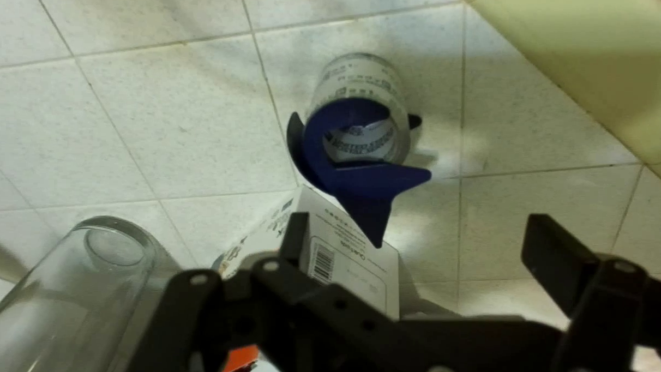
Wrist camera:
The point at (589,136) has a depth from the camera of two hundred thirty-one millimetres.
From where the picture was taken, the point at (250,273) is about one hundred thirteen millimetres away.
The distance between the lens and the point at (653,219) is two hundred sixty-five millimetres.
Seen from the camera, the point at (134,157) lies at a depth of two hundred seventy-five millimetres.
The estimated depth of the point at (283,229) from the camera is two hundred forty-seven millimetres.
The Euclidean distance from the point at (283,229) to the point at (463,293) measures one hundred seventy-seven millimetres.
